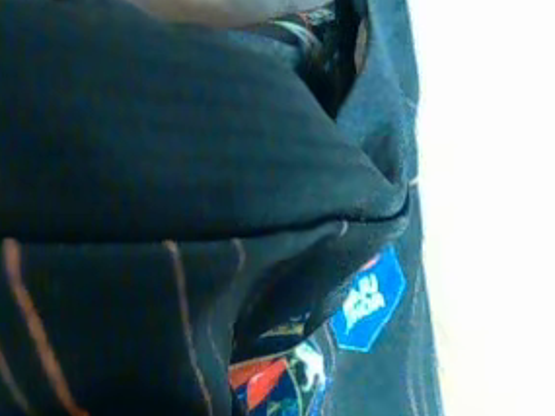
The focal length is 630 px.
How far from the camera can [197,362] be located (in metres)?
0.086

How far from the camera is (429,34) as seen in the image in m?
0.250

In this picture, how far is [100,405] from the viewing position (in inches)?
2.96

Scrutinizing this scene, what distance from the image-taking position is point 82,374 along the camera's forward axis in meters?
0.078

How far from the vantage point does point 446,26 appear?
0.259 m

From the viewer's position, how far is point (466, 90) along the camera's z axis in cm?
27.4

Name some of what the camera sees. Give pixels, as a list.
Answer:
- jersey (92, 216)
